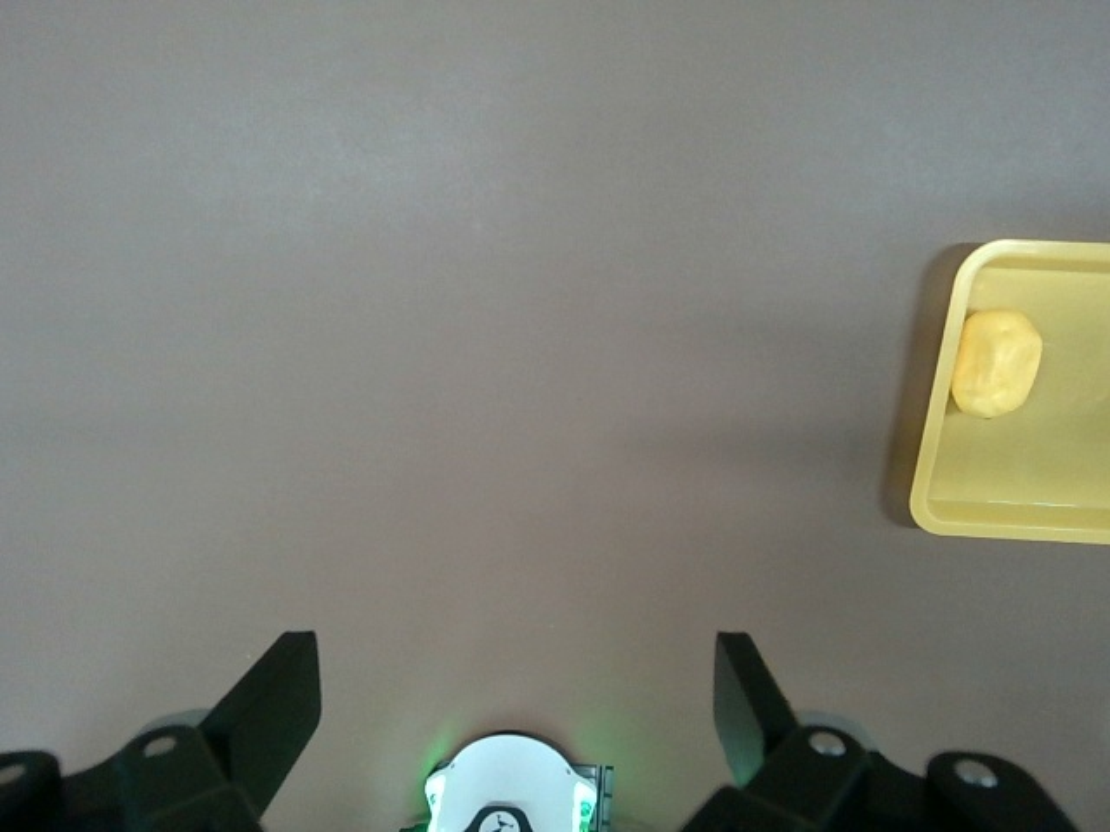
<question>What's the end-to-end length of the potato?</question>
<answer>9.0 cm</answer>
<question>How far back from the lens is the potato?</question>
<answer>53.8 cm</answer>
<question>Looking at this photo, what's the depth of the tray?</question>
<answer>61.1 cm</answer>
